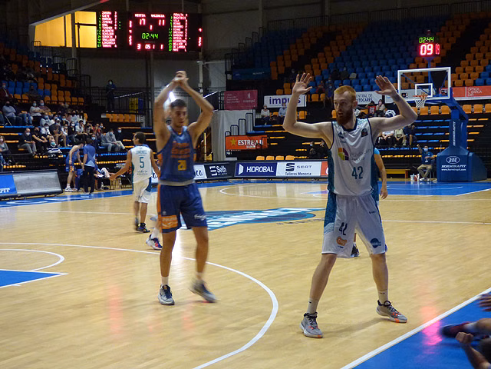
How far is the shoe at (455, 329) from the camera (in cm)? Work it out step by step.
Edges: (440, 333), (468, 329)
True size parallel to the image plane ≈ 22.2 cm
Size in pixels = sqrt((468 - 440)^2 + (333 - 329)^2) = 28 px
Focal length ≈ 890 px
Distance = focal length * true size / size in pixels = 890 * 22.2 / 28 = 705.6 cm
